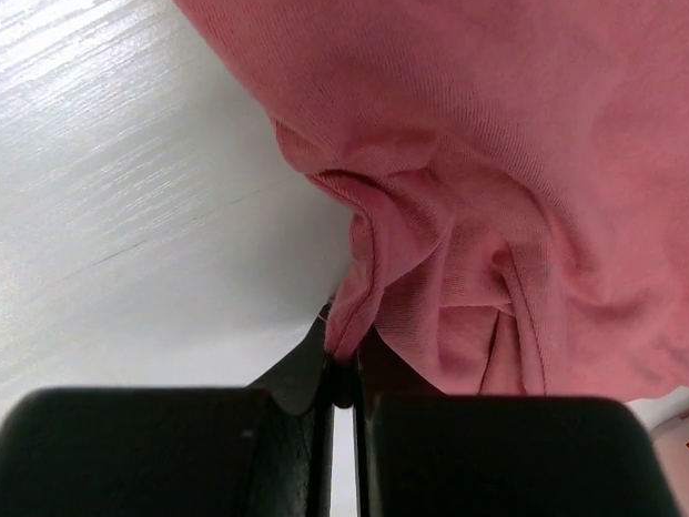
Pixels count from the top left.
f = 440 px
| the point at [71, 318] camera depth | 12 cm |
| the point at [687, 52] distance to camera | 12 cm |
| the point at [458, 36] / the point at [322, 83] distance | 3 cm |
